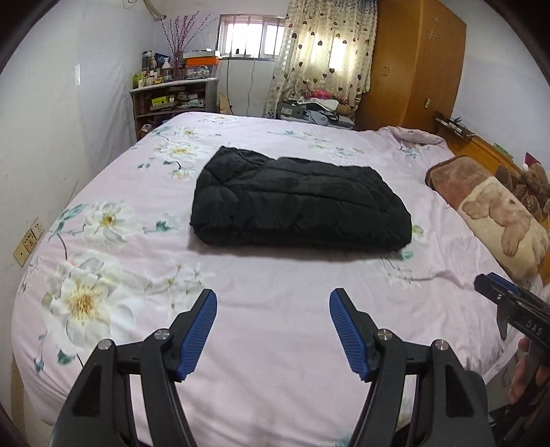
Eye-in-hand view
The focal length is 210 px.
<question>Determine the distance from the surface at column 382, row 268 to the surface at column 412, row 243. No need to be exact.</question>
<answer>176 mm or so.</answer>
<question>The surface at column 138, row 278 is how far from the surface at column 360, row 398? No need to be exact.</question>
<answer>About 416 mm, straight-line.</answer>
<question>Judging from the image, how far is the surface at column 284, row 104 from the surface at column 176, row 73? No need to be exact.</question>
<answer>Best guess: 1082 mm.</answer>
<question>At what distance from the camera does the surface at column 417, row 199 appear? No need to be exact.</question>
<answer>The depth is 691 mm.</answer>
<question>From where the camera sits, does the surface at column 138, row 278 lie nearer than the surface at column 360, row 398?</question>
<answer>no</answer>
